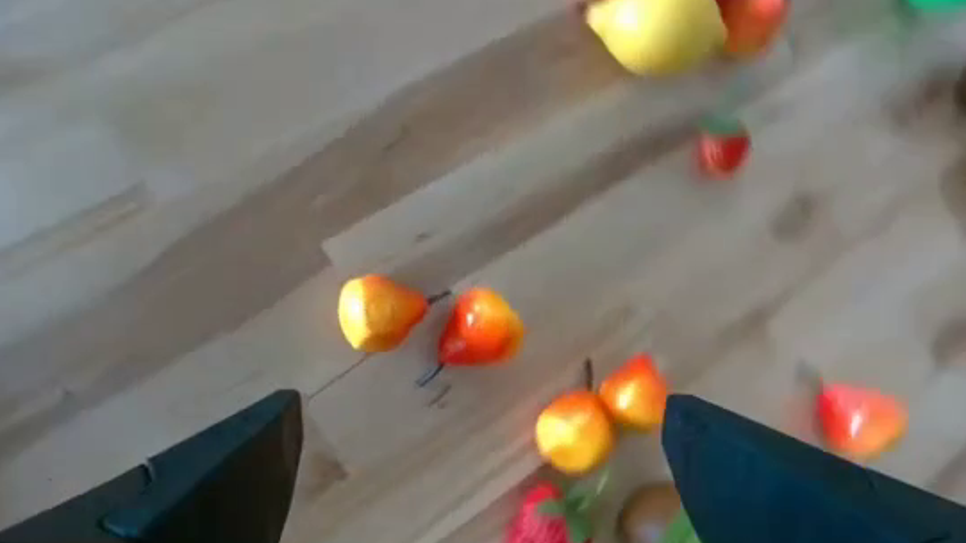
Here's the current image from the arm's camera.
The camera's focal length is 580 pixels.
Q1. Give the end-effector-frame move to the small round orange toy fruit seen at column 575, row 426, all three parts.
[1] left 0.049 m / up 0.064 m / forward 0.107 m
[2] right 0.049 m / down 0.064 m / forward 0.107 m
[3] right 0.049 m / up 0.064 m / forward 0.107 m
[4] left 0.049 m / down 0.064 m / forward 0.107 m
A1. 2

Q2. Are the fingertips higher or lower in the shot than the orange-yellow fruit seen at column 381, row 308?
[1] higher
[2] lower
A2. 2

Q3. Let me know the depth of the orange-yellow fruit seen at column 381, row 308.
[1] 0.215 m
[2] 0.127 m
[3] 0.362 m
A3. 1

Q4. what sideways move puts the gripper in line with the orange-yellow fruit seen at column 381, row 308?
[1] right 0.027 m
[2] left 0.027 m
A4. 2

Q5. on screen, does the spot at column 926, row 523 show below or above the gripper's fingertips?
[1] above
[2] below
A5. 2

